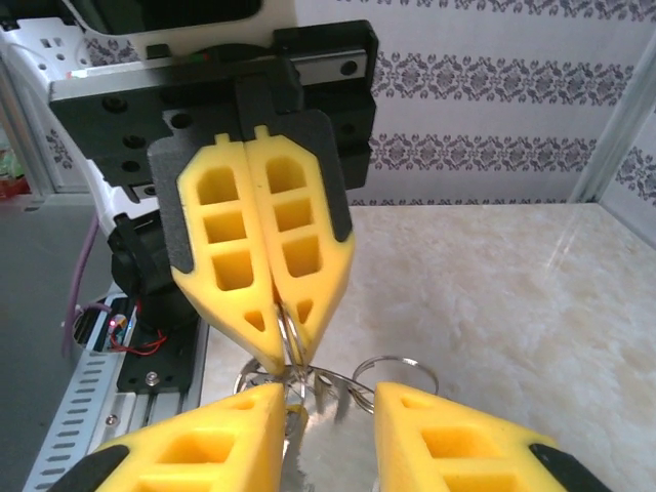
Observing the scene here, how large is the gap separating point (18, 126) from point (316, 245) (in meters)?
0.697

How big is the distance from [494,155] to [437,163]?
0.113 m

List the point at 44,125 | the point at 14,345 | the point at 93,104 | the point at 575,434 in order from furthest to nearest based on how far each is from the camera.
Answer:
the point at 44,125 > the point at 14,345 > the point at 575,434 > the point at 93,104

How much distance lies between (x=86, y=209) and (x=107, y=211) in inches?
12.80

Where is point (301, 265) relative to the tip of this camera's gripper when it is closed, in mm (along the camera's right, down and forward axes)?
(-8, -31, 27)

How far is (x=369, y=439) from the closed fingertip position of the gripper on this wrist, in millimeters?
317

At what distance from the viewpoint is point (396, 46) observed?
619 mm

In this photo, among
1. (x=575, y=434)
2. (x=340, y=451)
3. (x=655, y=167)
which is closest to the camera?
(x=340, y=451)

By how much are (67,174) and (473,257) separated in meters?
0.674

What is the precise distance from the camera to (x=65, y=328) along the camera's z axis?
1.453 ft

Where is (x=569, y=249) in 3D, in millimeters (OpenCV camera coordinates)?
(389, -1, 646)

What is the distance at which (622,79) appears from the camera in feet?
2.288

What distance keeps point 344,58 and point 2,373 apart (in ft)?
1.531

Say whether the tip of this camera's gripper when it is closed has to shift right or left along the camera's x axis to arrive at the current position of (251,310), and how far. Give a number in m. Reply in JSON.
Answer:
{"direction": "left", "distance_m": 0.021}

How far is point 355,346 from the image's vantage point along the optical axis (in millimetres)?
463

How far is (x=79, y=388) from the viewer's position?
0.396 m

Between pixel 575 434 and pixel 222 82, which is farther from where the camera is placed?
pixel 575 434

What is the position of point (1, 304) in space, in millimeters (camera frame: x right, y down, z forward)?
(-387, 65, 472)

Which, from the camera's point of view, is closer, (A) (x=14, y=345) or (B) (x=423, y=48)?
(A) (x=14, y=345)

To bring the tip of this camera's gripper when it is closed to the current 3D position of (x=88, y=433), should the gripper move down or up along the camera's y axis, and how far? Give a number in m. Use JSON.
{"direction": "down", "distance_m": 0.131}

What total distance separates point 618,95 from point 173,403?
860 millimetres

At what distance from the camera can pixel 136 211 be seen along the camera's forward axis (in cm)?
37.8

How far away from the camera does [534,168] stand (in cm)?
79.2

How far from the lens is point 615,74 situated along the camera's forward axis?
2.266 feet

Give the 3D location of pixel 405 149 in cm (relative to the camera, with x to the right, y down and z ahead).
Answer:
(14.0, -18.3, 73.1)

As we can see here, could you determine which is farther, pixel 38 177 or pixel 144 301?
pixel 38 177

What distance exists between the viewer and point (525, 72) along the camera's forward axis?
26.40 inches
